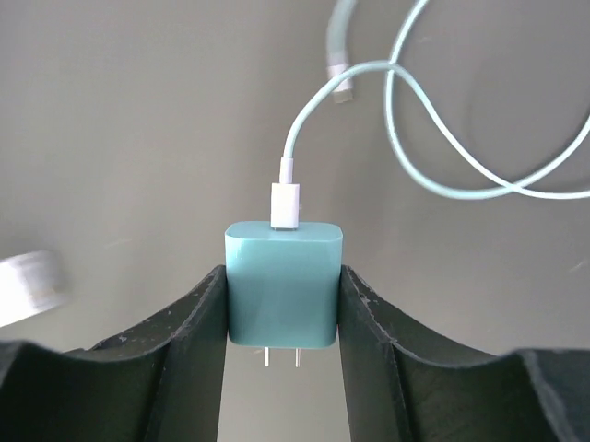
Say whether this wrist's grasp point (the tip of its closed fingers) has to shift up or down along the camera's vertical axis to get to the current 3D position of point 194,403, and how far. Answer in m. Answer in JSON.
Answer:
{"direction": "down", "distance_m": 0.022}

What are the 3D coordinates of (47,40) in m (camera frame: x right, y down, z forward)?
(-0.212, -0.157, 0.307)

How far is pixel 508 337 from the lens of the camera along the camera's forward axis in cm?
21.6

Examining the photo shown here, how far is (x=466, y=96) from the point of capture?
0.676ft

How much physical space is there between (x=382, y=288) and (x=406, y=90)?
0.125m

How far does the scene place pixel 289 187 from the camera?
12.9 cm

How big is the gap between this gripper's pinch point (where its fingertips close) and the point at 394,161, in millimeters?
116

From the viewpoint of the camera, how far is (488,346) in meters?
0.220

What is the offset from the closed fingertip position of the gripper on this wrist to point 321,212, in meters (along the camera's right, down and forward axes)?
(0.021, -0.028, 0.096)

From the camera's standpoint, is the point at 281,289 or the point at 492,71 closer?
the point at 281,289

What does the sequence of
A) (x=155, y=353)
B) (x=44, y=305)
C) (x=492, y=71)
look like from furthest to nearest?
(x=44, y=305), (x=492, y=71), (x=155, y=353)

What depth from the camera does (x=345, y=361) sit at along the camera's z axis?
0.122 metres

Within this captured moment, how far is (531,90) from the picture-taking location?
195 millimetres

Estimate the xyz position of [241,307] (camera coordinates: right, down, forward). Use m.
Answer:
(-0.019, 0.029, 0.128)

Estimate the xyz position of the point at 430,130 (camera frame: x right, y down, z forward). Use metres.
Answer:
(0.081, -0.056, 0.215)

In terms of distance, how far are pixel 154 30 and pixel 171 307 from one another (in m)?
0.251

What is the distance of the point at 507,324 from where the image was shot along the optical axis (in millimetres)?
215

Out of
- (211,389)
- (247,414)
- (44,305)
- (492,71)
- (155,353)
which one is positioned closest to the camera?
(155,353)

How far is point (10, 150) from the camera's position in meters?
0.340

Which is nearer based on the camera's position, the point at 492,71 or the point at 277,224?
the point at 277,224

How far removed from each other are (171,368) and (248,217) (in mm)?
199

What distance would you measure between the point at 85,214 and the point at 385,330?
0.315m

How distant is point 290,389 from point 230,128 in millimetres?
200

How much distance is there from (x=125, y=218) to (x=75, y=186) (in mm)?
62

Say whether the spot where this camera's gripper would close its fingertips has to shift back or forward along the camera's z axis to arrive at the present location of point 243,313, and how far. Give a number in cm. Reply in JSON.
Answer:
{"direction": "back", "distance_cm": 2.0}

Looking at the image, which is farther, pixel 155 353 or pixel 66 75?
pixel 66 75

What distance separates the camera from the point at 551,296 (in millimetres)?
205
